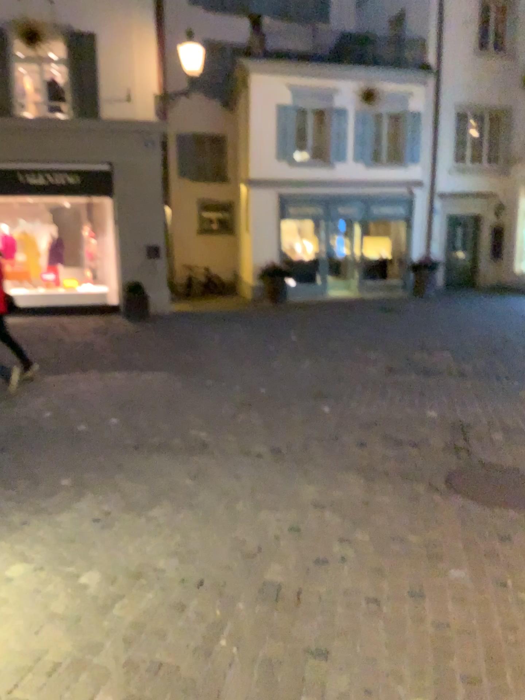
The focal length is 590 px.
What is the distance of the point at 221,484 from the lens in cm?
416

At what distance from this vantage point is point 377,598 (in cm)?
279

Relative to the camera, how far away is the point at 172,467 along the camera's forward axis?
14.7 feet

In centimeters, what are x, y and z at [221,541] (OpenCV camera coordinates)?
(-23, 113, 333)

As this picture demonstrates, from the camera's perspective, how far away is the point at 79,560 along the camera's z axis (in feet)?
10.4

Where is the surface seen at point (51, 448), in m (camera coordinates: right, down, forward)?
(-1.77, 0.90, 4.96)

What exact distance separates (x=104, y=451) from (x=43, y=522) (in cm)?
123

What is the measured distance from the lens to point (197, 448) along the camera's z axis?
4902 mm

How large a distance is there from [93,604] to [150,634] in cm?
41

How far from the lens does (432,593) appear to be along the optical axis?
9.37 feet

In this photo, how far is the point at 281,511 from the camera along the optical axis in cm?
372

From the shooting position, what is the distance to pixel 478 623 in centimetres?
263

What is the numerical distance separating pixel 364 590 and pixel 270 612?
19.2 inches

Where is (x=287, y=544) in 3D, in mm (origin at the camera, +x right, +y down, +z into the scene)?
(144, 1131, 3293)

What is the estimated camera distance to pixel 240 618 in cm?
263
